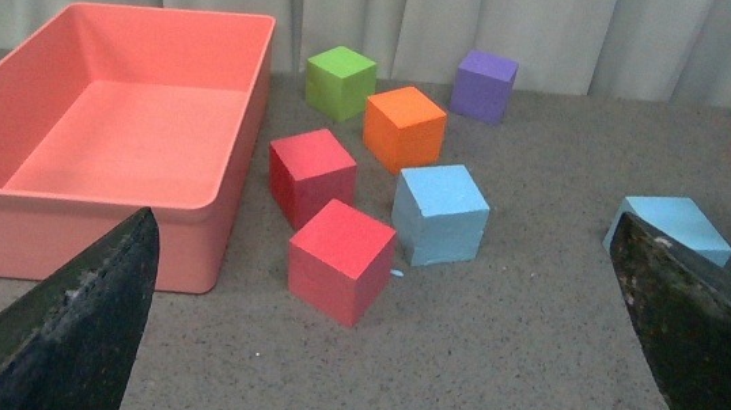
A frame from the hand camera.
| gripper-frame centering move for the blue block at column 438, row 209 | right 8 centimeters, then down 20 centimeters |
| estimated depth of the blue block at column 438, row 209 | 43 centimeters |
